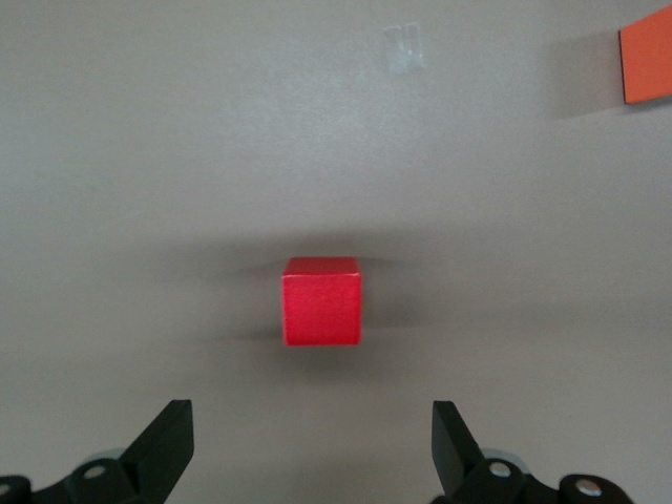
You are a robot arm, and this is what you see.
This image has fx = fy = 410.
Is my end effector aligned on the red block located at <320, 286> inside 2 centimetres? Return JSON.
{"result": false}

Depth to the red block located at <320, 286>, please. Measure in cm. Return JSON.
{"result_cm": 24.9}

